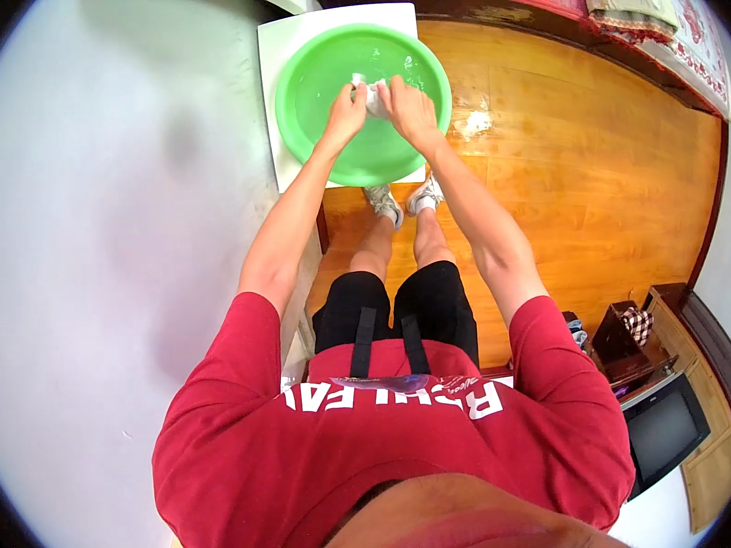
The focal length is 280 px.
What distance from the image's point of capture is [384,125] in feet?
1.819

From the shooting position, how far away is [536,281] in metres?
0.258

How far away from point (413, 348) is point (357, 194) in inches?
30.49

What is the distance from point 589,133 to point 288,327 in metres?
1.333

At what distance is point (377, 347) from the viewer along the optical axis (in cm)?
51.1

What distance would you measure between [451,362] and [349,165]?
0.441 m

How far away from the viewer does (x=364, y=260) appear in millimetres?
715

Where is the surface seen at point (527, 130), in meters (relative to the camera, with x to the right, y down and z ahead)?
(0.639, -0.563, 0.863)

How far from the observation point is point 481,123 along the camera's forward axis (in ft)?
2.918

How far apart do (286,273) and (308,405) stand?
16.4 cm

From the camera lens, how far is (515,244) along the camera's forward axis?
28.2 centimetres

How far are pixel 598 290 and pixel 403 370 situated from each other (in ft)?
4.811

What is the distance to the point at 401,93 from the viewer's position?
1.253 feet

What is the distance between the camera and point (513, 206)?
109.3 centimetres

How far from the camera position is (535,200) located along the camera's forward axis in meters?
1.043

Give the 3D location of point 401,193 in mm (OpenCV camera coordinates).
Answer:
(145, -323, 1093)

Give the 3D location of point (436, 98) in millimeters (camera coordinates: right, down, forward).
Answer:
(136, -337, 449)

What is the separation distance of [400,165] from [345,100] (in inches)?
8.08
